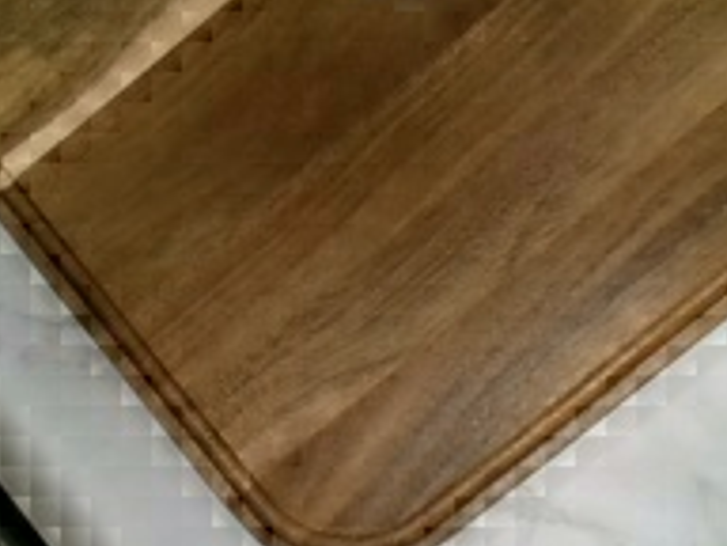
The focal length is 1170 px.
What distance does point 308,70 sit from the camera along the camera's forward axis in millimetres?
468

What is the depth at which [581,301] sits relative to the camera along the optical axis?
45.3cm

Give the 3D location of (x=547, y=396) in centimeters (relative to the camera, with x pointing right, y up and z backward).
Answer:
(7.1, -4.8, -45.2)

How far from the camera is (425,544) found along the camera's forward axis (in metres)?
0.451

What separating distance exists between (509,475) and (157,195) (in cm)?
17.9

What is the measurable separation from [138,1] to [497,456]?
0.766 feet

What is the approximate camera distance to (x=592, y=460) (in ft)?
1.520

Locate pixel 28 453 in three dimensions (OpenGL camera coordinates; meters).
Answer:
(-0.138, -0.074, -0.482)

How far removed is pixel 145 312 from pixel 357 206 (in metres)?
0.095

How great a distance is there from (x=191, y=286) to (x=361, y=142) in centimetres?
8.9

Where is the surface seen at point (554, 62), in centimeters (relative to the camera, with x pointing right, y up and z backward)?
(7.5, 8.3, -45.9)

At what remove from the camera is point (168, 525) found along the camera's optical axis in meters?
0.476

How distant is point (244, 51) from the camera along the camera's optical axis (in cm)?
47.1

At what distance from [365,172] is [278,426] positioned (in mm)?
106

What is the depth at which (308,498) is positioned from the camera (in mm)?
457

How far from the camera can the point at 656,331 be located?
451mm

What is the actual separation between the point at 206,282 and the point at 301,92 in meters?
0.085

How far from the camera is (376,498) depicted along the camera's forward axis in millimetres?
454
